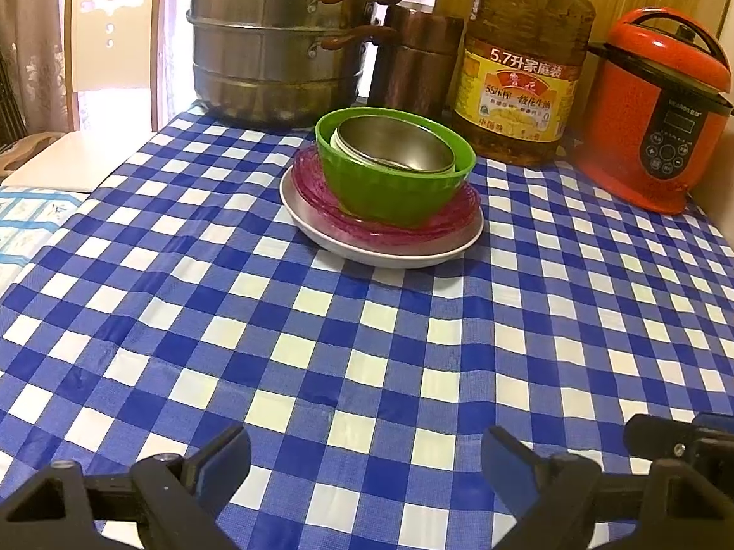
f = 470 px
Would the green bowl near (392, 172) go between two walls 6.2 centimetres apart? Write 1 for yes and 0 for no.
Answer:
0
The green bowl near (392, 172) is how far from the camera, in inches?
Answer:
Around 14.2 inches.
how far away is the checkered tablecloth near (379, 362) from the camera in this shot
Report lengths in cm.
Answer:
Around 34.7 centimetres.
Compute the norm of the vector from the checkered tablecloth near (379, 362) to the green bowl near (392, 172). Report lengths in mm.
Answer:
Around 149 millimetres.
